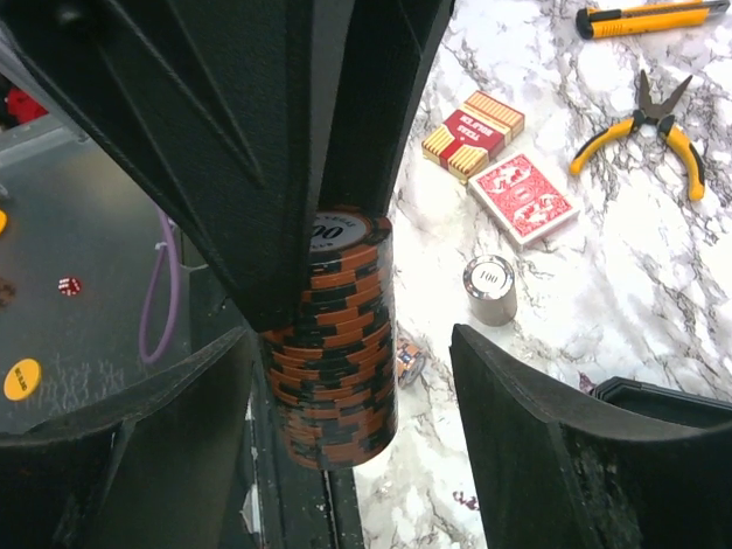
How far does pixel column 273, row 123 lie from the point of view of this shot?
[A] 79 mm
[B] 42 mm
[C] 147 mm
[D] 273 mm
A
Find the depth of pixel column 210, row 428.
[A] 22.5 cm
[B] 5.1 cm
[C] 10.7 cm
C
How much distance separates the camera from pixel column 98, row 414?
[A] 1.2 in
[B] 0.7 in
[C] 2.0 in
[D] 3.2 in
D
